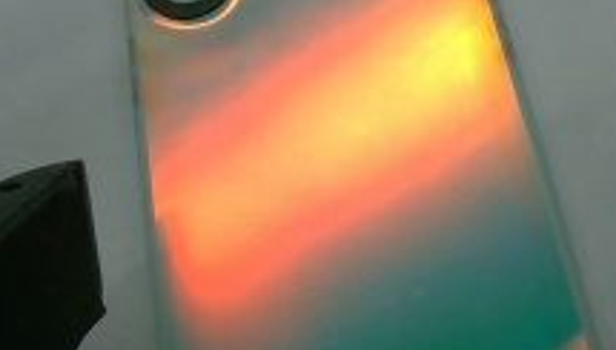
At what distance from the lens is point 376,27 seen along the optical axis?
0.135m

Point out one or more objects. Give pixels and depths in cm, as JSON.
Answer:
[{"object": "phone case", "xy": [359, 193], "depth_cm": 12.5}]

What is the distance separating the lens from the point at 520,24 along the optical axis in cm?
13.5

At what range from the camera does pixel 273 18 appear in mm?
137

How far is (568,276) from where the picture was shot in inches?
4.72

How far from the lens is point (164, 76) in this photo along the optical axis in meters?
0.133

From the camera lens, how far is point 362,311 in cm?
11.9

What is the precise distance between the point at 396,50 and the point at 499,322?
60 mm

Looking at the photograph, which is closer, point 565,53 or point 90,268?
point 90,268

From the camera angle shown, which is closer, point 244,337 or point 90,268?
point 90,268

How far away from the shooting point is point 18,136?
132 millimetres

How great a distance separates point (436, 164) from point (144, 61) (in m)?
0.066

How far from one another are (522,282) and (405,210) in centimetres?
2.7

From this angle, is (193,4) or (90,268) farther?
(193,4)

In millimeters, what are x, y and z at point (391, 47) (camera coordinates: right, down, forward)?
(18, -28, 134)

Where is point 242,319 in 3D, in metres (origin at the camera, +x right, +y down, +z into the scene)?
(-0.012, 0.027, 0.120)

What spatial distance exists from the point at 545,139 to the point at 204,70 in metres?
0.074

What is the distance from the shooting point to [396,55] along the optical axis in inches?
5.25
